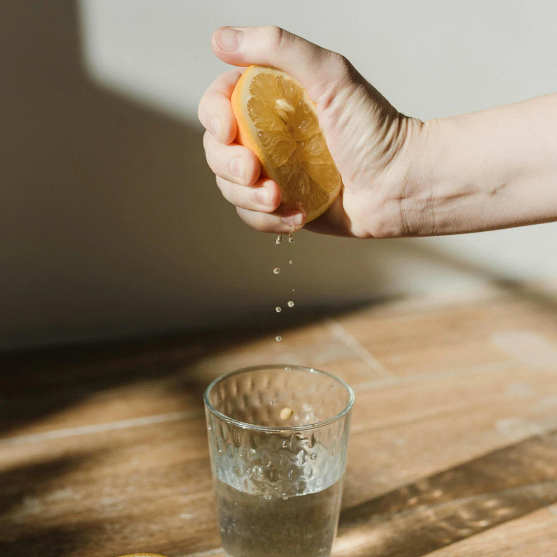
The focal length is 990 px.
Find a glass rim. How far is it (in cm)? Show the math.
Pixel: (273, 427)
Edge pixels: (203, 398), (353, 400)
Size in the image = sqrt((353 - 203)^2 + (400 - 398)^2) = 150 px
Real size ≈ 8.0 cm
Distance = focal length * real size / size in the image = 990 * 8.0 / 150 = 52.8 cm
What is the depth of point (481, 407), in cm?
76.4
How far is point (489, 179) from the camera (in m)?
0.628
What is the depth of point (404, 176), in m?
0.642
